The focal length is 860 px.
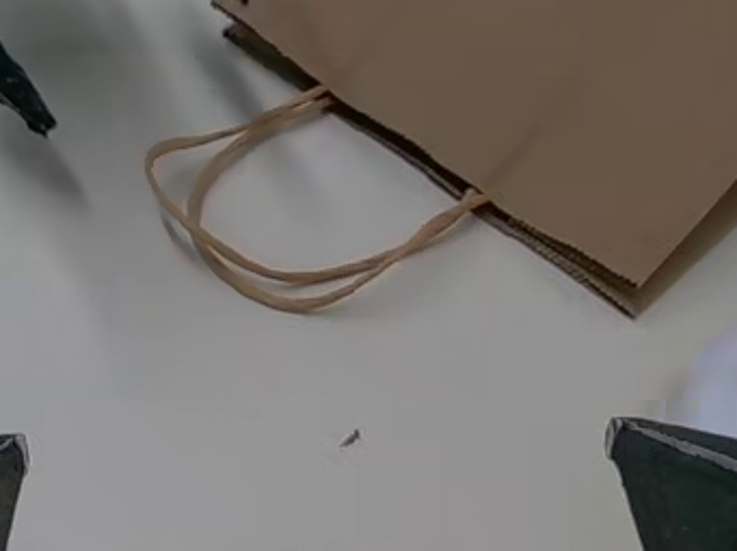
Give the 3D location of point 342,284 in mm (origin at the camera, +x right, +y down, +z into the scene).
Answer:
(-9, 3, 284)

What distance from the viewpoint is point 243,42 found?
357 mm

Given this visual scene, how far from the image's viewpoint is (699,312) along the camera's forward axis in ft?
0.968

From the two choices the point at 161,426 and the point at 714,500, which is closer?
the point at 714,500

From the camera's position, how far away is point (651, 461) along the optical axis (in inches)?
3.85

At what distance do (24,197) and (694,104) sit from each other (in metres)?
0.226

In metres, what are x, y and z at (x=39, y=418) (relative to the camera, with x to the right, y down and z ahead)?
(-0.096, 0.041, 0.237)

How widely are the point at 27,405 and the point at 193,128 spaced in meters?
0.130

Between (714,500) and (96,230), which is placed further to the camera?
(96,230)

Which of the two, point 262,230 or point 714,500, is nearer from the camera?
point 714,500

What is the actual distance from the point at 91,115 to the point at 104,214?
0.167ft

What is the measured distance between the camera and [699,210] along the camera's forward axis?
11.43 inches

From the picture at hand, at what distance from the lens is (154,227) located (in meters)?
0.289

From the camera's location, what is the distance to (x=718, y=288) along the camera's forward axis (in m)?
0.303

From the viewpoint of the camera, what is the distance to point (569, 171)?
0.984 feet

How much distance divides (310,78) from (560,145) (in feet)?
0.344

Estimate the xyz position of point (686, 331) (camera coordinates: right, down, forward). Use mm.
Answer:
(101, 19, 289)

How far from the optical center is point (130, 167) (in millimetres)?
305

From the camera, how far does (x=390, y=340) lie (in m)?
0.273

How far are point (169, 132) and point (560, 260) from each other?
5.81 inches

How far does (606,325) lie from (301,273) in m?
0.099
